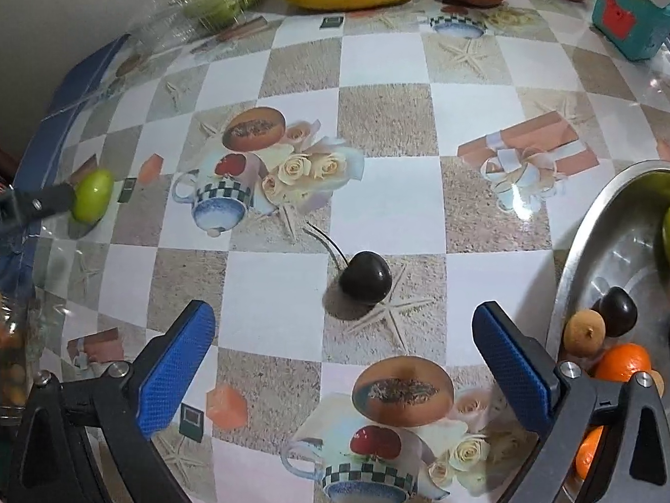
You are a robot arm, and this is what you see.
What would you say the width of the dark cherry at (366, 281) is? 2.5cm
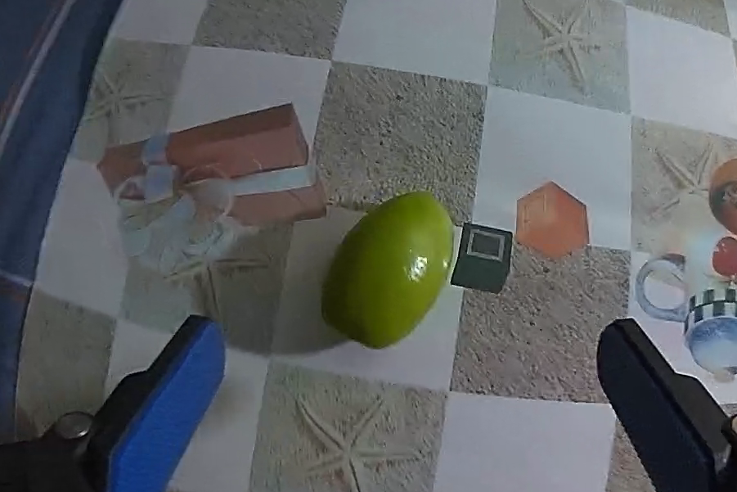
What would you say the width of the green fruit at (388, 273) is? 3.5cm
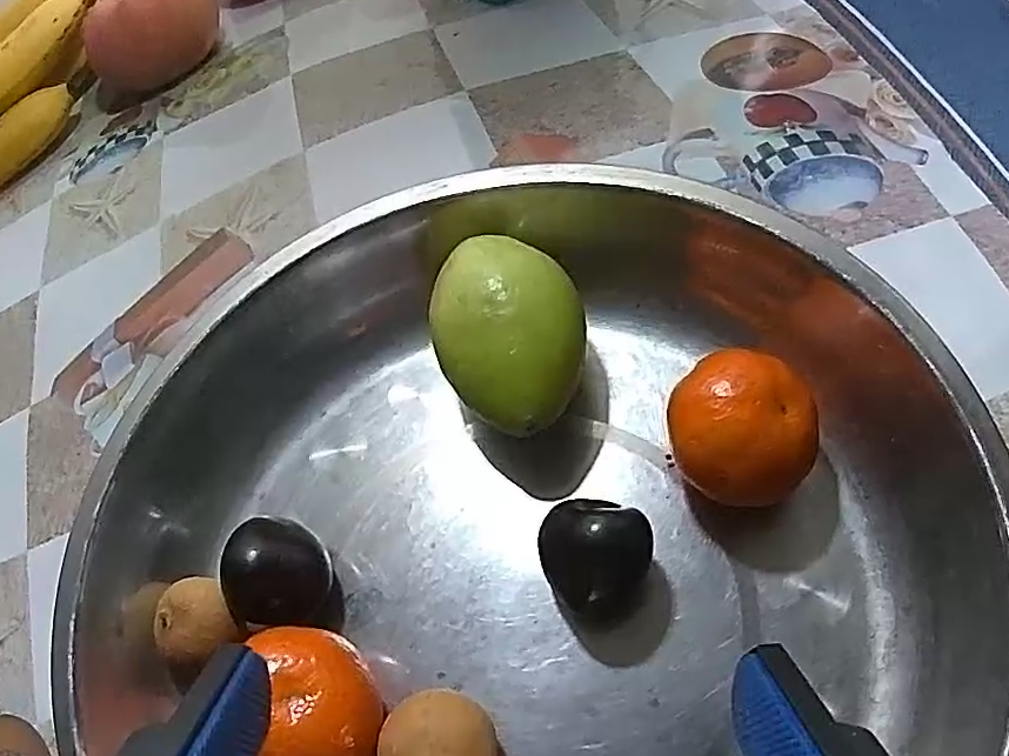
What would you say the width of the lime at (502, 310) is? 4.2cm
